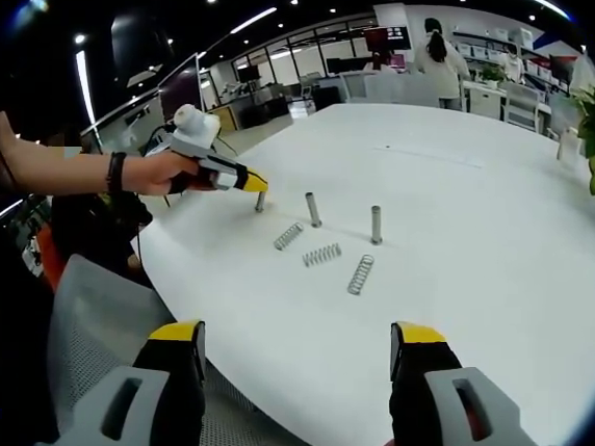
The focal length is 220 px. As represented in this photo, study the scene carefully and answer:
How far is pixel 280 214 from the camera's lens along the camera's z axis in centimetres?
39.9

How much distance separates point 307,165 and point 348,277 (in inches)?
13.58

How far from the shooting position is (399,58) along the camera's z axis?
220.2cm

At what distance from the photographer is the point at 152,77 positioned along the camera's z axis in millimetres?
3956

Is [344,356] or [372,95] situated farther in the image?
[372,95]

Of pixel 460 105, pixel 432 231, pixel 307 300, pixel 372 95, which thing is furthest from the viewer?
pixel 460 105

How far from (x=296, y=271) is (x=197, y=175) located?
0.214m

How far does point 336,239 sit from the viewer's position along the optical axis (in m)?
0.316

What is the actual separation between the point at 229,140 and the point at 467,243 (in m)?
4.655

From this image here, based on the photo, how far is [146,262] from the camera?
15.60 inches

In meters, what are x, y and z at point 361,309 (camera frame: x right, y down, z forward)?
(0.071, 0.095, 0.223)

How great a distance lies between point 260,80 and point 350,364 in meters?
6.261

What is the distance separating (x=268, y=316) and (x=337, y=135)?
23.77 inches

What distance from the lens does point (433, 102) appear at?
3.244ft

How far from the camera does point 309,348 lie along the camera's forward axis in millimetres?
202

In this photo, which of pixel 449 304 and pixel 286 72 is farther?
pixel 286 72

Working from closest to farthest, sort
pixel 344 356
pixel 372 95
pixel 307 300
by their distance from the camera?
pixel 344 356 → pixel 307 300 → pixel 372 95

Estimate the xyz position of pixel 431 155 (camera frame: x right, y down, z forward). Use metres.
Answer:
(0.324, -0.166, 0.447)

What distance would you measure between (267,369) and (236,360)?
40 mm

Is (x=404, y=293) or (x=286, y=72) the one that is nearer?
(x=404, y=293)

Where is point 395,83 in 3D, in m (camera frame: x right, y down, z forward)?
(0.593, -0.845, 1.040)

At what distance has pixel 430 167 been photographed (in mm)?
406

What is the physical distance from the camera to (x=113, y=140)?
13.092 feet
